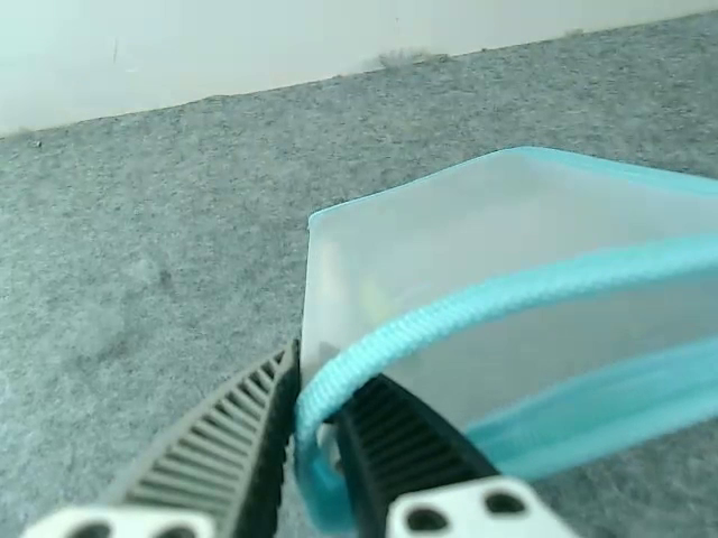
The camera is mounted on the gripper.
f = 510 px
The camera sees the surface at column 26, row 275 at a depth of 28.8 cm.
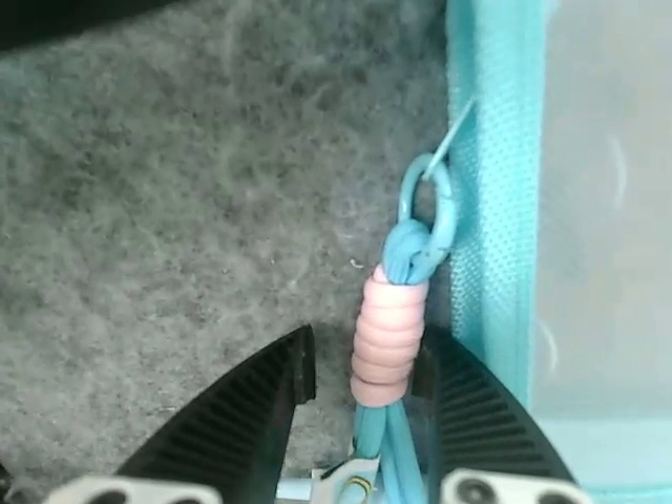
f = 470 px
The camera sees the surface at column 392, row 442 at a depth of 12.9 cm.
